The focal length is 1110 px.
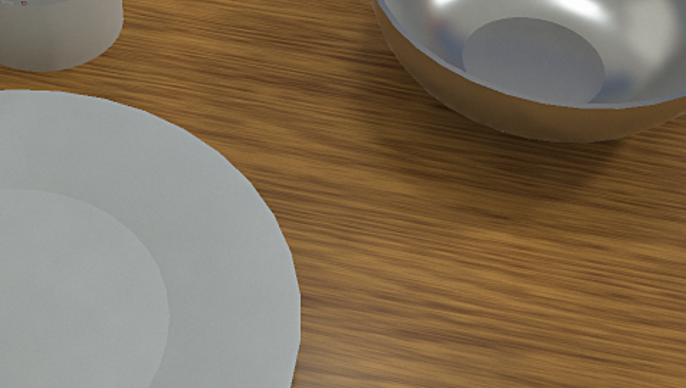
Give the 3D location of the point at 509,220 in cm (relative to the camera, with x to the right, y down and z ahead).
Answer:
(7.2, 1.2, 48.8)

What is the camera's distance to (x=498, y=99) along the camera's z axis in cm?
46.2

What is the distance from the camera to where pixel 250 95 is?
1.725 feet

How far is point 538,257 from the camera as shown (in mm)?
475

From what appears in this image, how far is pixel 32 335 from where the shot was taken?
0.421 metres

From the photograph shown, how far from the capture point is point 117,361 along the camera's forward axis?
0.417 m

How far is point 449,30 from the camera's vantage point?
56.1 cm

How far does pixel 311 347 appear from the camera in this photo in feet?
1.426

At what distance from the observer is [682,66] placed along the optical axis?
1.753 ft

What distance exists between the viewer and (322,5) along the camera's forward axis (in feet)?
1.886

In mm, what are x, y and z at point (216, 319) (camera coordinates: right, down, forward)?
(-49, 49, 427)

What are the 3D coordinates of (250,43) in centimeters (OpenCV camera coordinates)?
(-4.6, -7.5, 55.0)
